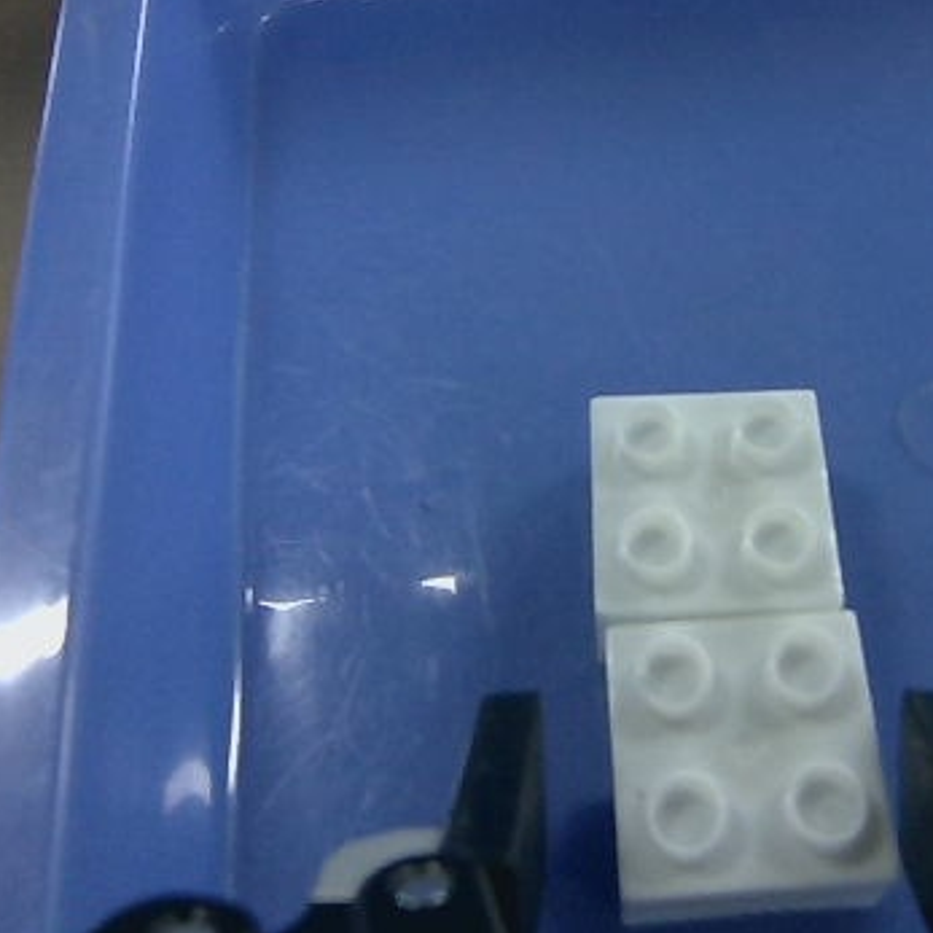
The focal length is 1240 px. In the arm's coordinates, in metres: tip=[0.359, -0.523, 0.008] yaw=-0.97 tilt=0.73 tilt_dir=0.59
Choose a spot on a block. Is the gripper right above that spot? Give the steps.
Block: pixel (746, 756)
Where the gripper would land: (723, 773)
Error right in the picture ≈ 0.002 m
Error up in the picture ≈ -0.001 m
Picture right, in the arm's axes = (cos(yaw), sin(yaw)) = (cos(-0.97), sin(-0.97)) = (0.565, -0.825)
Picture up, in the arm's axes = (-sin(yaw), cos(yaw)) = (0.825, 0.565)
Move = error right * picture right + error up * picture up = 0.002 * (0.565, -0.825) + (-0.001) * (0.825, 0.565) = (0.000, -0.002) m
New position = tip + move = (0.359, -0.523) + (0.000, -0.002) = (0.359, -0.525) m
Length of the move = sqrt(0.000^2 + (-0.002)^2) = 0.002 m
Lined up (within 0.02 m)? 0.002 < 0.02, so yes
